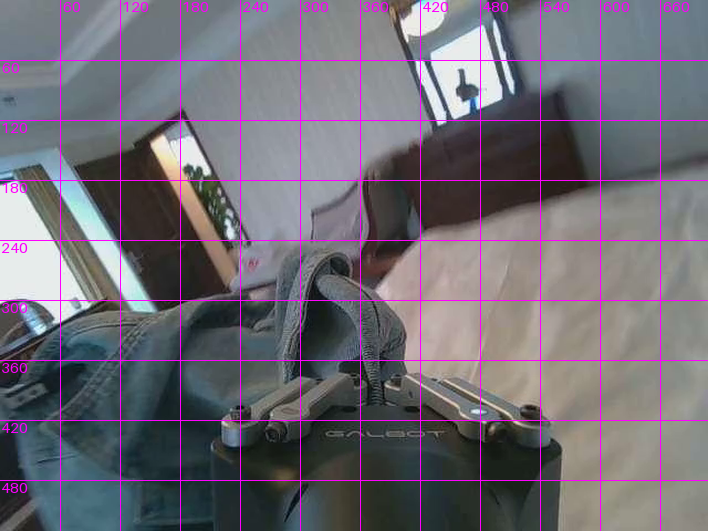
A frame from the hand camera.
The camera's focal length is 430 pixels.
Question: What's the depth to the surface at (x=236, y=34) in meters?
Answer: Roughly 3.84 m.

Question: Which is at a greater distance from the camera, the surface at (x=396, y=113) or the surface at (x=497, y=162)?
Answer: The surface at (x=396, y=113) is farther.

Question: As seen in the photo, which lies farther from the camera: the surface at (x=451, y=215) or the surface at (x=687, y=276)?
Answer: The surface at (x=451, y=215) is more distant.

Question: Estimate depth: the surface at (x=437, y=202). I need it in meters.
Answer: Close to 3.19 m.

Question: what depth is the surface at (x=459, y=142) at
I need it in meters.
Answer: About 2.96 m.

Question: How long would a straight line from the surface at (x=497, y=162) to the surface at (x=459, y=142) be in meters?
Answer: Best guess: 0.29 m.

